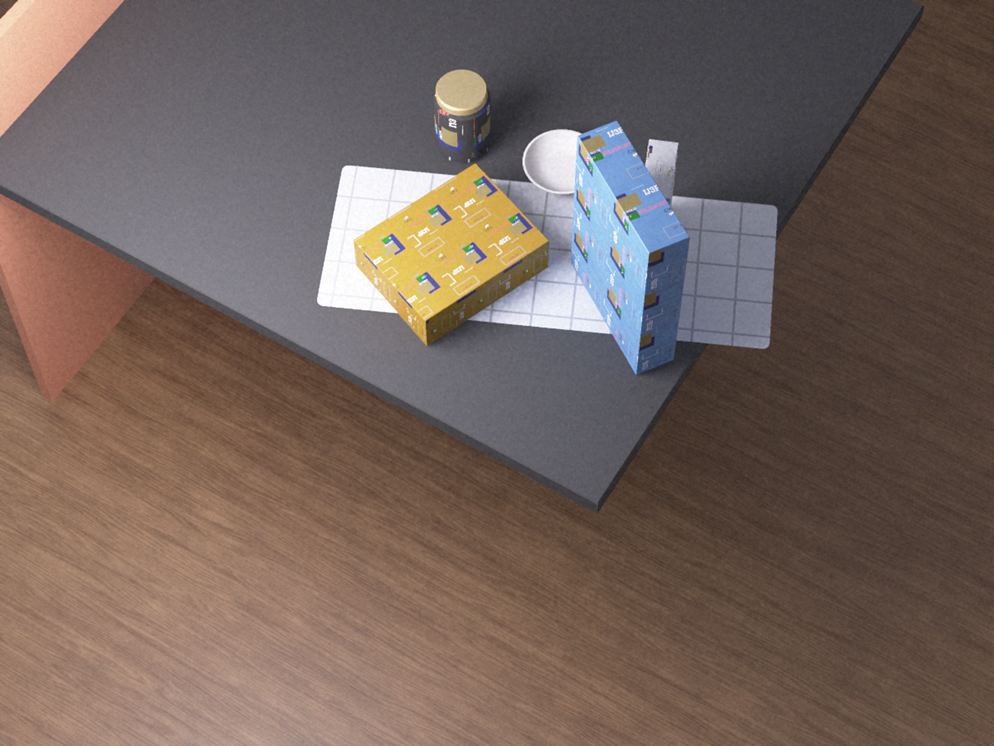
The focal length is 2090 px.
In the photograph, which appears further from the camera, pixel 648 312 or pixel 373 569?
pixel 373 569

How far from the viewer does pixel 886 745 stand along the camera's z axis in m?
3.20

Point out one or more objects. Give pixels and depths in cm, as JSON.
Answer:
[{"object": "jar", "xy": [462, 116], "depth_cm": 287.2}, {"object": "bowl", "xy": [552, 161], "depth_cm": 295.9}]

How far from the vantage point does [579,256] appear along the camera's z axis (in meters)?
2.82

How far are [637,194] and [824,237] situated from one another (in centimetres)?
117.1

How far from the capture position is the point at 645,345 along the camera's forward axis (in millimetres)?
2726

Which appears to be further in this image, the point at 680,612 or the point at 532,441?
the point at 680,612

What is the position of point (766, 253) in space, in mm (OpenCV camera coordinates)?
(371, -165, 2883)

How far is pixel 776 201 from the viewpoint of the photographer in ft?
9.61

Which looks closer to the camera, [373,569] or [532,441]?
[532,441]

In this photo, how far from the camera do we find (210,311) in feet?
11.83

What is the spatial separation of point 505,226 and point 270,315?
340 millimetres

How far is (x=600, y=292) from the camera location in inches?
109.89

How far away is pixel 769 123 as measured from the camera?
2998 millimetres

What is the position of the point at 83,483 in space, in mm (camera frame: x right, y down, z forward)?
(-679, 182, 3436)

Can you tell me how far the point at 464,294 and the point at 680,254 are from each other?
1.110 feet

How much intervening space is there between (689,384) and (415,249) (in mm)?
859

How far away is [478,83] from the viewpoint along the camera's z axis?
2881mm
